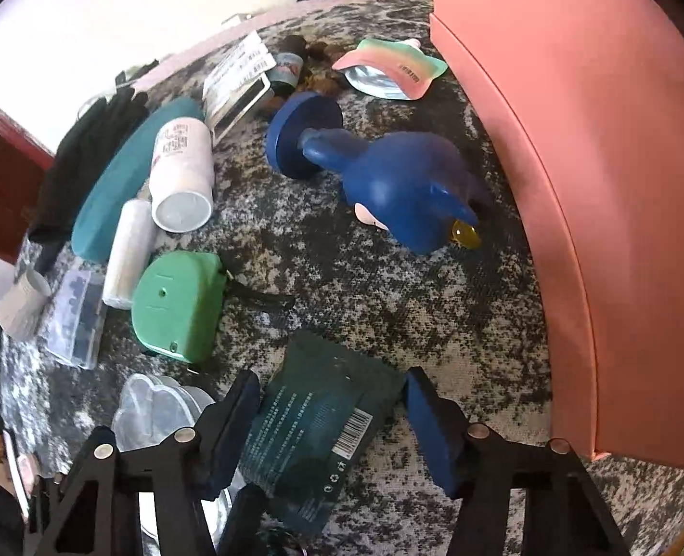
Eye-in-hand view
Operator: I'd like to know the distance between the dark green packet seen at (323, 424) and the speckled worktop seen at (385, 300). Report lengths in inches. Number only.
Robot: 2.3
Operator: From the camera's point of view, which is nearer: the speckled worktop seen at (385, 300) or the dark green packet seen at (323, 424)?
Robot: dark green packet
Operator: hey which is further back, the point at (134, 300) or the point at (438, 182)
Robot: point at (134, 300)
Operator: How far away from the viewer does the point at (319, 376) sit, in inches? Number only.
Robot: 4.5
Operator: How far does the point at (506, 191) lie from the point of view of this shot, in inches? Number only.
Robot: 5.4
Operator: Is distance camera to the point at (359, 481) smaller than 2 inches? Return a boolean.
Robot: false
